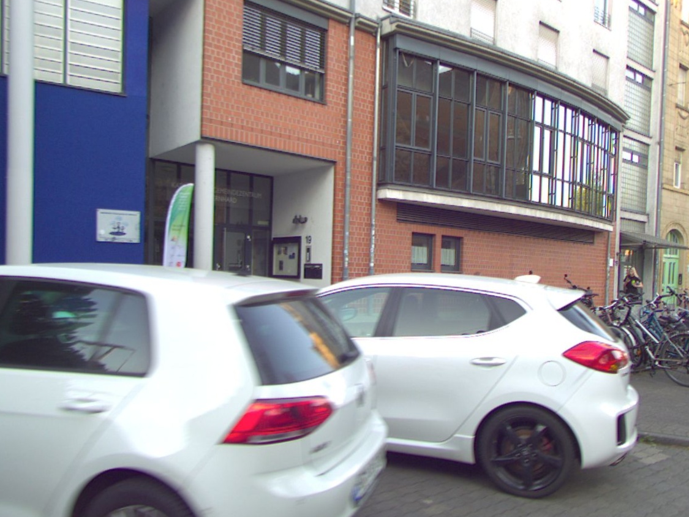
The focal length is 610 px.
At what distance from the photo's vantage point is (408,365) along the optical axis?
4.47 metres

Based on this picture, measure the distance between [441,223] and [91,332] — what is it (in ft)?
50.5

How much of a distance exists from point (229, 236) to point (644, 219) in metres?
18.2

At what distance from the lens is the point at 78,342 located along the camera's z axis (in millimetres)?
2618

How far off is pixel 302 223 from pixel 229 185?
165 inches

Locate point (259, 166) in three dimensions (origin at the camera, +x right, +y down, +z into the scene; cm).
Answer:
(-223, -230, 1598)

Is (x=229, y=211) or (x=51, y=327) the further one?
(x=229, y=211)

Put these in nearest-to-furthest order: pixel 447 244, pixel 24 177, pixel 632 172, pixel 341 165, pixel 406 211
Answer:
pixel 24 177 → pixel 341 165 → pixel 406 211 → pixel 447 244 → pixel 632 172

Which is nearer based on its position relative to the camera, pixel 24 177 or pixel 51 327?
pixel 51 327

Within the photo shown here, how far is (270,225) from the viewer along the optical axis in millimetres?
17169

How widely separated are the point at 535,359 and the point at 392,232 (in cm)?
1214

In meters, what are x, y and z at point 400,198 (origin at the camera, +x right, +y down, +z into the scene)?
(1.47, -1.53, 16.29)

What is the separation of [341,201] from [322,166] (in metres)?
1.09

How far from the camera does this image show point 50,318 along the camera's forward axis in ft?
8.76

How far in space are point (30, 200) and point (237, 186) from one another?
27.0 feet

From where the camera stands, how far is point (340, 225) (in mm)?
15061

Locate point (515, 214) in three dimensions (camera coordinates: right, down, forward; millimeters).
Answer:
(5377, -1339, 19400)

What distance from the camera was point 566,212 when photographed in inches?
792

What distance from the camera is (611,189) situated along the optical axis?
75.3 ft

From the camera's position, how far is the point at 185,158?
591 inches

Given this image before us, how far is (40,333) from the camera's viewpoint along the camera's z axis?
2749mm

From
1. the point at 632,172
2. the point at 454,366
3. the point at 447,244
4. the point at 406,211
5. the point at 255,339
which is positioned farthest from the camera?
the point at 632,172

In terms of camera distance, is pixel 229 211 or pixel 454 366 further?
pixel 229 211
